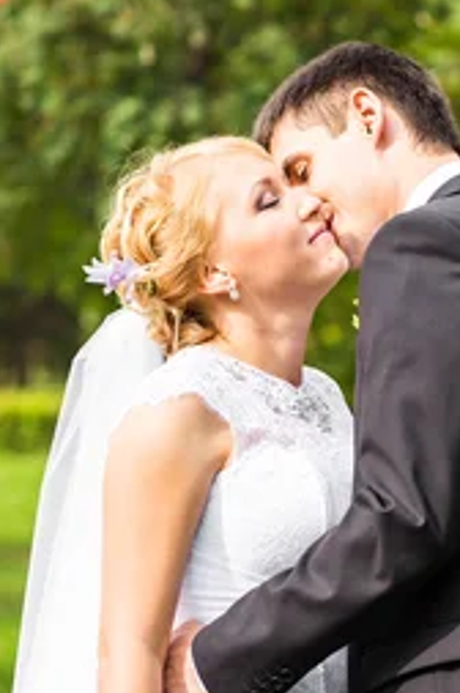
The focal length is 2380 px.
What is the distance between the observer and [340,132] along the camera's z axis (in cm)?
417

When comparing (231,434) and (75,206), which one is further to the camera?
(75,206)

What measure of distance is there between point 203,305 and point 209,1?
10703 millimetres

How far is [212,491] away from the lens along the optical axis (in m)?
4.05

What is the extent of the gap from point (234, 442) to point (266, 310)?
286mm

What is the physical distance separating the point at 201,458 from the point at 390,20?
11374 millimetres

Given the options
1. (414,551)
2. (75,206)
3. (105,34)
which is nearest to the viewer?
(414,551)

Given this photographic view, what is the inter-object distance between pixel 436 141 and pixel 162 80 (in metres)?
10.6

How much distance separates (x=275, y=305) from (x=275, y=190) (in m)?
0.21

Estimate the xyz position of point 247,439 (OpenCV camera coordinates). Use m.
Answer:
(0.03, 0.16, 4.07)

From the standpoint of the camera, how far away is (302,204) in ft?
13.6

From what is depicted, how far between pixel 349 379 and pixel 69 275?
28.4 feet

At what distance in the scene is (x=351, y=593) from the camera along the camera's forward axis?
3.73 meters

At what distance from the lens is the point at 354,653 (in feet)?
13.1

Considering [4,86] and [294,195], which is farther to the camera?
[4,86]

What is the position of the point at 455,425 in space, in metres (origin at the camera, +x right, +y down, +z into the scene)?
(0.35, 0.12, 3.71)

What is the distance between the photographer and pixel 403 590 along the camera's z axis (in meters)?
3.73

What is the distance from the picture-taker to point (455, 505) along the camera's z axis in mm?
3715

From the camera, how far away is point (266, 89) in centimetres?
1445

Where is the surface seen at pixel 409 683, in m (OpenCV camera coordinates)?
(0.29, 0.55, 3.84)

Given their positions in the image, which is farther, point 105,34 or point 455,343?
point 105,34

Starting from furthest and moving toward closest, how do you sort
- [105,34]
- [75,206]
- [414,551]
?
[75,206], [105,34], [414,551]

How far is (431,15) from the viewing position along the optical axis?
1551cm
